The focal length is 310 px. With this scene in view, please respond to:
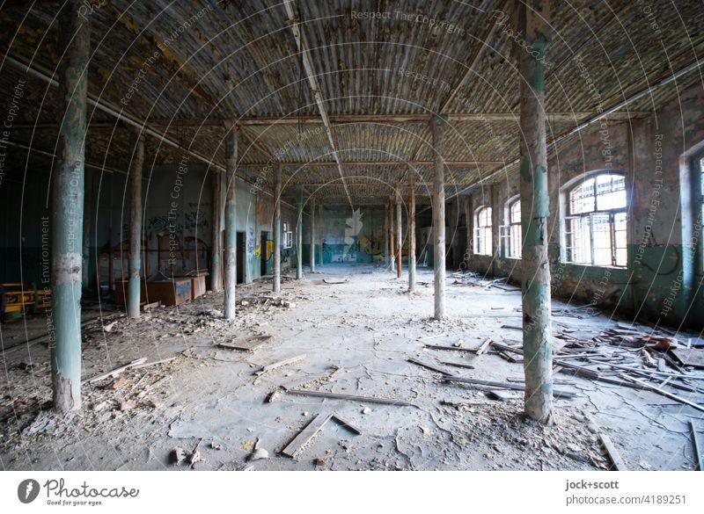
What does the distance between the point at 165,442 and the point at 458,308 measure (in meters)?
8.91

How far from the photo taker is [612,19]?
499 cm

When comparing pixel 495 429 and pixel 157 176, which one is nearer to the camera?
pixel 495 429

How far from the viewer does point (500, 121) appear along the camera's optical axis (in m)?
8.59

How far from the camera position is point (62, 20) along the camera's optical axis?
399 cm

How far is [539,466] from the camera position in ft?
9.06

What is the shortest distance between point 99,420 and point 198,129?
8.52 meters

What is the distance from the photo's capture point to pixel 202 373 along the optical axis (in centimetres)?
503

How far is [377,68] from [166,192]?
11573 millimetres

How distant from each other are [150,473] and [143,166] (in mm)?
14649

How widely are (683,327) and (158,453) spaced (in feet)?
33.7

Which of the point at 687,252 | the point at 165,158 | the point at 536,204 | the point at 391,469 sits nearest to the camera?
the point at 391,469

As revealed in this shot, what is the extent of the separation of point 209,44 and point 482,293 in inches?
496

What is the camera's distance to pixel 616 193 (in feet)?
30.0

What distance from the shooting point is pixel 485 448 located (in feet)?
10.00

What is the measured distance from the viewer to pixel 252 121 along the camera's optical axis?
8.26m

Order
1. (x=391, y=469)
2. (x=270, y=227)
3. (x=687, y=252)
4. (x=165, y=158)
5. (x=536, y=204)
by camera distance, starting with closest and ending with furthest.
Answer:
(x=391, y=469) → (x=536, y=204) → (x=687, y=252) → (x=165, y=158) → (x=270, y=227)

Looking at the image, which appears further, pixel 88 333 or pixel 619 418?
pixel 88 333

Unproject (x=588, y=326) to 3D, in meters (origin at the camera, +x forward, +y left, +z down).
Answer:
(7.59, -5.80, 1.71)

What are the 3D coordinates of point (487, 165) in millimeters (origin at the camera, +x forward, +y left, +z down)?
(13844, -6094, -4102)

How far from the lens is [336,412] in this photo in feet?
12.4

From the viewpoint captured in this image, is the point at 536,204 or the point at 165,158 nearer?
the point at 536,204

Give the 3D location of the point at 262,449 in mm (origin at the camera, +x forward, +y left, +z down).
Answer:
(3041, 879, 1897)
